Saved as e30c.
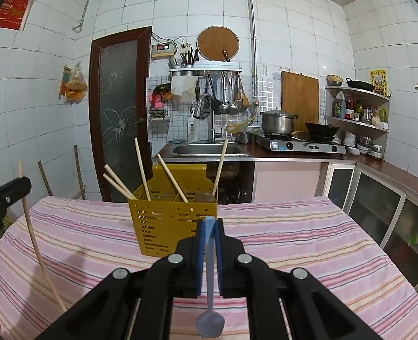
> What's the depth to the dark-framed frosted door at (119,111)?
1.5 meters
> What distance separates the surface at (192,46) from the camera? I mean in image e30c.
1.3 meters
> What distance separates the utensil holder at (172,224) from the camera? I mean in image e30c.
0.3 meters
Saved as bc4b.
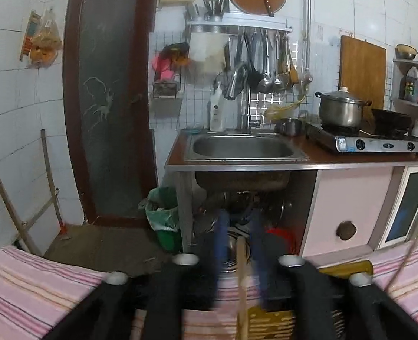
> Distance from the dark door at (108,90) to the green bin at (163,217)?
0.9 meters
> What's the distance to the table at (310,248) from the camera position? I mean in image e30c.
0.3 meters
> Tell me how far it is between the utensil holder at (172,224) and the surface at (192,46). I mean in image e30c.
1.6 meters
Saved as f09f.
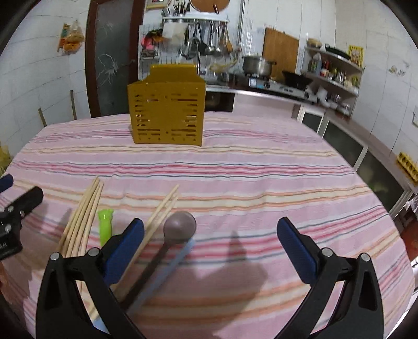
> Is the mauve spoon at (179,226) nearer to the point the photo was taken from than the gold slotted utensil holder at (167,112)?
yes
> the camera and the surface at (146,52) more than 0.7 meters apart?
yes
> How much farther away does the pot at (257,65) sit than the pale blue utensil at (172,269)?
0.9 meters
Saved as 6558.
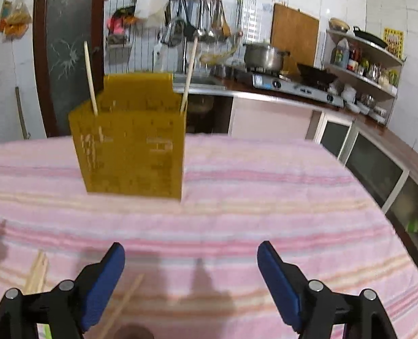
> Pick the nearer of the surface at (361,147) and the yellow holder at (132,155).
the yellow holder at (132,155)
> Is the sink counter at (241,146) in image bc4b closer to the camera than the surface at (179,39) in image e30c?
yes
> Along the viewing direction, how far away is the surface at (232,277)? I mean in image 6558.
0.2 meters
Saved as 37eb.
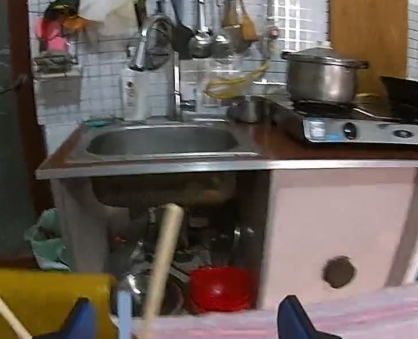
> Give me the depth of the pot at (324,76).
1.0 meters
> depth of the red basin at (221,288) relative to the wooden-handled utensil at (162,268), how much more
1.0 meters
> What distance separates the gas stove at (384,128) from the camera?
1.0 meters
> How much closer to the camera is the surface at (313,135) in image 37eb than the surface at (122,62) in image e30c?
0.4 meters
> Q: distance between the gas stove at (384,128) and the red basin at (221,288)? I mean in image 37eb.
0.8 meters
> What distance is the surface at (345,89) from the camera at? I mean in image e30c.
1.2 meters
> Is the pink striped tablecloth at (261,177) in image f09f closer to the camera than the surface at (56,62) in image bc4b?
yes
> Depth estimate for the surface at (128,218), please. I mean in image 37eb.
1.5 meters
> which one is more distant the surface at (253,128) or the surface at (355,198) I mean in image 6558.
the surface at (253,128)
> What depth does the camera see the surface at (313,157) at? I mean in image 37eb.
0.9 meters
